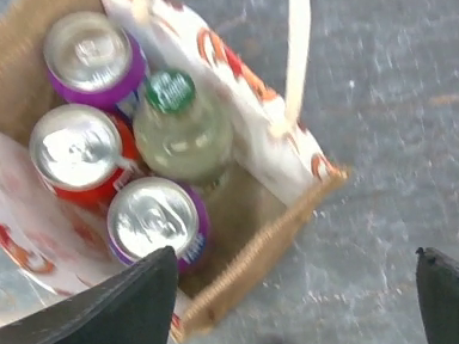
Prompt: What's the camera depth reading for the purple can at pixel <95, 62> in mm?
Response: 304 mm

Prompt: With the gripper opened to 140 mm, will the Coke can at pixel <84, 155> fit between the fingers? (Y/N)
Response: Y

